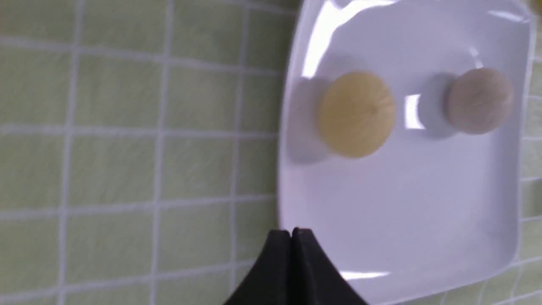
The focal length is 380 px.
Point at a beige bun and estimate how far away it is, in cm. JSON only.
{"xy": [356, 111], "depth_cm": 24.2}
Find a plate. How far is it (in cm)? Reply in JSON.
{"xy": [407, 209], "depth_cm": 30.8}
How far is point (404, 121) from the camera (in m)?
0.304
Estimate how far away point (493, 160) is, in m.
0.361
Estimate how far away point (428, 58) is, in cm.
31.2
